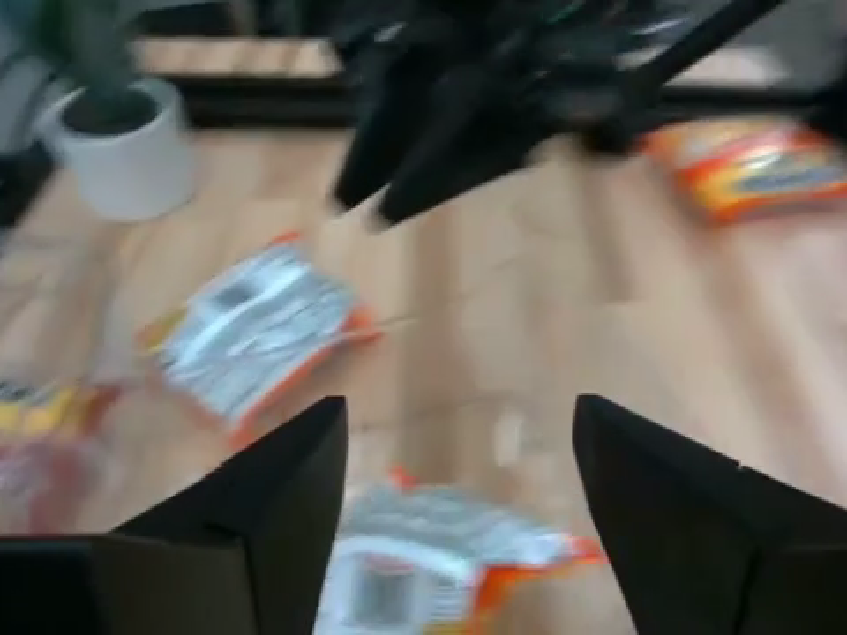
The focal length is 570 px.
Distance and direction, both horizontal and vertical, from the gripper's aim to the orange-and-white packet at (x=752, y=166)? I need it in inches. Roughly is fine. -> right: 10 inches, up: 1 inch
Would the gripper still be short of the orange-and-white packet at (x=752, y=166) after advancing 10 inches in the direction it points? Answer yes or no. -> yes
